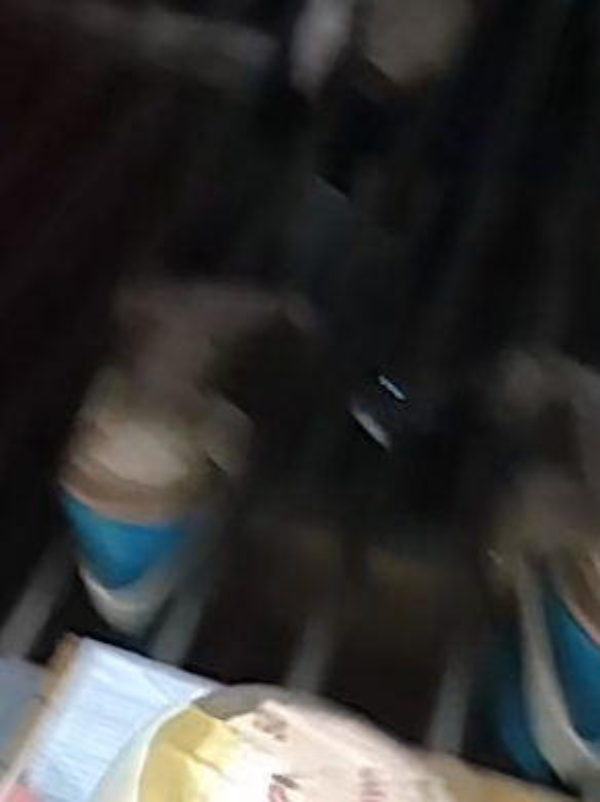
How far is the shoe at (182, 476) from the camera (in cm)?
58.9
